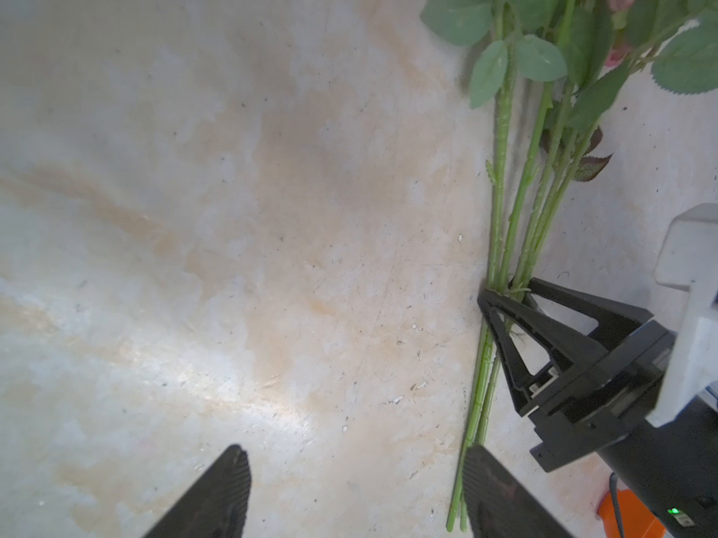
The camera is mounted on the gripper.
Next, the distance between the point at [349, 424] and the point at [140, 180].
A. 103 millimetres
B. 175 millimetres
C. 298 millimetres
B

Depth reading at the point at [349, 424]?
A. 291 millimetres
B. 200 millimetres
B

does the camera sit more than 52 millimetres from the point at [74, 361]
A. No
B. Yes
B

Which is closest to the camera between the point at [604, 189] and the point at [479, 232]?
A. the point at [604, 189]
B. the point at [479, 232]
B

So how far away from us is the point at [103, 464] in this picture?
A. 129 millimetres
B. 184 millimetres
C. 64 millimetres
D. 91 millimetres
A

